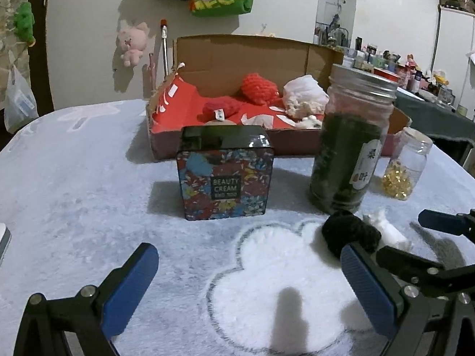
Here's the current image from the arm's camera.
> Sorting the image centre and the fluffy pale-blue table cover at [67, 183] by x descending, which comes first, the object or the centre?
the centre
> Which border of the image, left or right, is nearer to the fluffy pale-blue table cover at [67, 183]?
left
